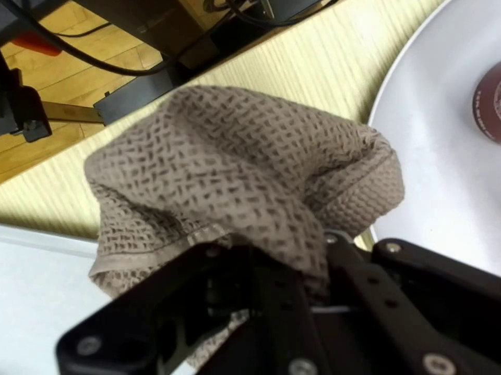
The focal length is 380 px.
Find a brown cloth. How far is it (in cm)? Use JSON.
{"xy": [244, 164], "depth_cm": 12.7}
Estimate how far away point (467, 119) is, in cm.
23.9
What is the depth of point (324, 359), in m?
0.07
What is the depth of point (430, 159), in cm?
24.7
